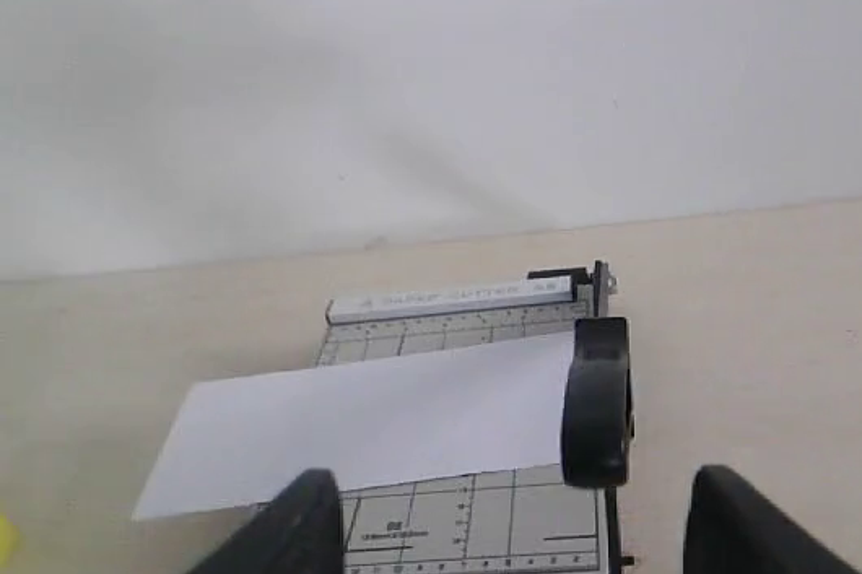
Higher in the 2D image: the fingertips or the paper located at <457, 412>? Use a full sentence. The paper located at <457, 412> is higher in the 2D image.
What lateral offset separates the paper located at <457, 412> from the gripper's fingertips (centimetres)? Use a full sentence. The left/right displacement of the paper located at <457, 412> relative to the tool tip is 2.9 cm left.
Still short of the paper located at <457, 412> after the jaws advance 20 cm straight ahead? yes
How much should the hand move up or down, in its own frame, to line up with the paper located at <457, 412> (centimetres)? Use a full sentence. The gripper's vertical error to the paper located at <457, 412>, expressed in its own frame, is 13.4 cm down.
